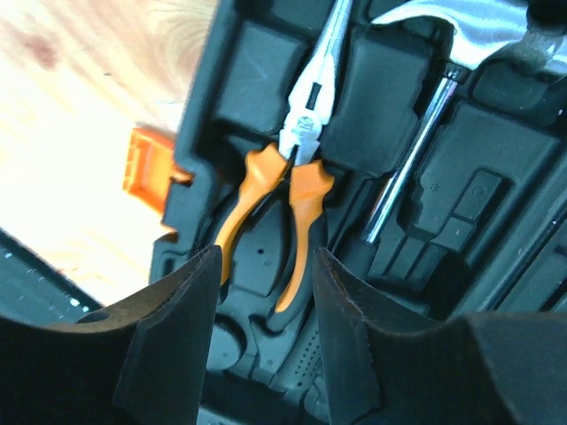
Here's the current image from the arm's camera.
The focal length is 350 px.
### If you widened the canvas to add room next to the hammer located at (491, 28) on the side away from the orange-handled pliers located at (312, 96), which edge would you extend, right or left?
right

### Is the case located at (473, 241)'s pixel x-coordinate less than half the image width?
no

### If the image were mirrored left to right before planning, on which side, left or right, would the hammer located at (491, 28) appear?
left

